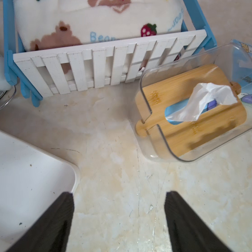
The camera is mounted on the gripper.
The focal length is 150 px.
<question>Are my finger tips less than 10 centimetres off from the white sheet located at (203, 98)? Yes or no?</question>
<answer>No.</answer>
